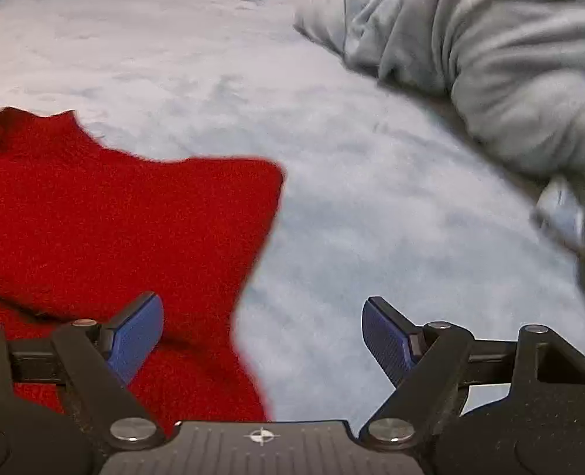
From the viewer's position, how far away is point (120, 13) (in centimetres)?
81.7

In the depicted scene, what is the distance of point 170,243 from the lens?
289mm

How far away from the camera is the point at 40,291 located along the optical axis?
0.801 ft

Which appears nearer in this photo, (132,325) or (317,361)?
(132,325)

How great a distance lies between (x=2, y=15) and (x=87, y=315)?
0.954m

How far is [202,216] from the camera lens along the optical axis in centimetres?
31.1

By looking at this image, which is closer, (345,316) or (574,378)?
(574,378)

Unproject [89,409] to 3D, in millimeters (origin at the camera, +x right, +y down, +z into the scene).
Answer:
(-32, 29, 62)

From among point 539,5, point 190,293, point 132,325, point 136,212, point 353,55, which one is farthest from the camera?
point 353,55

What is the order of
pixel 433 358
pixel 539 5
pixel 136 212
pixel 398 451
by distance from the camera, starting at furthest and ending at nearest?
pixel 539 5 → pixel 136 212 → pixel 433 358 → pixel 398 451

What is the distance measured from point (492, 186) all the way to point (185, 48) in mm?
536

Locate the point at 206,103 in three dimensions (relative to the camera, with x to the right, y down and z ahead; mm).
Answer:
(-109, -170, 528)

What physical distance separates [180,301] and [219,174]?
127 mm

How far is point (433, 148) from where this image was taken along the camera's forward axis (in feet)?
1.680

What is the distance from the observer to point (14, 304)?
24.5cm

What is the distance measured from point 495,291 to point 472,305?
0.105 feet

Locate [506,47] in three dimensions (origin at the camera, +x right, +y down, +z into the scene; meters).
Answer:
(0.247, -0.208, 0.419)

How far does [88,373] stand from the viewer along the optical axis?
73 millimetres

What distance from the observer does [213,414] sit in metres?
0.225

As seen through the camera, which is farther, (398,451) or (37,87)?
(37,87)

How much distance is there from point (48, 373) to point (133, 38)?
76.6 centimetres

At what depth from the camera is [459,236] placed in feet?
1.285

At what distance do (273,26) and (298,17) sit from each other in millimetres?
57
